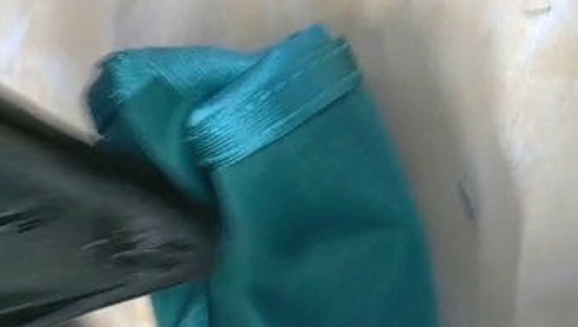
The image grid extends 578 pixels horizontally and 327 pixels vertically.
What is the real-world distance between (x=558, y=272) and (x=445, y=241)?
0.067 ft

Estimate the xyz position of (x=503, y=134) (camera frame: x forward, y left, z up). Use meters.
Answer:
(0.132, -0.036, 0.004)

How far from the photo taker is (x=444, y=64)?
0.138 meters

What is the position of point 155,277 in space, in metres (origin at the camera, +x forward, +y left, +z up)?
(0.146, 0.027, -0.023)

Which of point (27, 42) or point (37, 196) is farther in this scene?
point (27, 42)

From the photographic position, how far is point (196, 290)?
15.3 cm

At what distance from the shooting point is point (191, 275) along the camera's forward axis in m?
0.147

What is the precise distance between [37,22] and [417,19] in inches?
5.30

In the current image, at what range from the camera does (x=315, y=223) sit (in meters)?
0.133

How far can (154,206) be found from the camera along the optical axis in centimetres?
14.2

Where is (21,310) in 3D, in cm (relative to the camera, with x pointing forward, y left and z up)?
(14.2, 5.5, -3.0)

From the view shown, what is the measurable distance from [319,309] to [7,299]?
0.207 ft

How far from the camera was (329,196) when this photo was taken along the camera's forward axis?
132 mm

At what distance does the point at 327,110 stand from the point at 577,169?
0.040 meters

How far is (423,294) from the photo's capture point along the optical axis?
135 mm

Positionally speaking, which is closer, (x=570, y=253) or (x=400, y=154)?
(x=570, y=253)

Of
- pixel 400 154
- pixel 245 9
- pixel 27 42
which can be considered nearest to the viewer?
pixel 400 154

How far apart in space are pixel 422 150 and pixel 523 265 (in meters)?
0.027

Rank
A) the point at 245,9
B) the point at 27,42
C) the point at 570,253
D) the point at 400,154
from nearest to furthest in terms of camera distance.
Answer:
the point at 570,253 < the point at 400,154 < the point at 245,9 < the point at 27,42

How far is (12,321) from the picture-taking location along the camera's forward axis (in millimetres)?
143

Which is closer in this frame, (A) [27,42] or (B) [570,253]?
(B) [570,253]

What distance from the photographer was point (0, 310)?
14.1 cm
